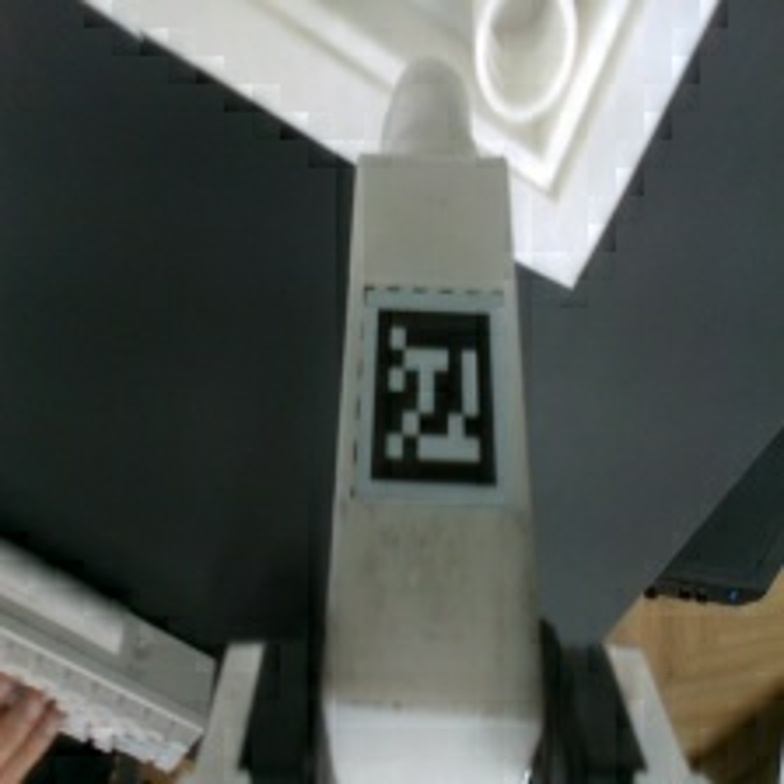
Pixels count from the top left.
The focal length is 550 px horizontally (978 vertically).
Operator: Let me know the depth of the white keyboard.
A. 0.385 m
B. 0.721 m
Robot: A. 0.385 m
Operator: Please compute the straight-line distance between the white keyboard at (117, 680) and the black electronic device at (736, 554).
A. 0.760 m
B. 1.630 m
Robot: A. 0.760 m
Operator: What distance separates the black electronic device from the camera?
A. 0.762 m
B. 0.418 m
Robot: A. 0.762 m
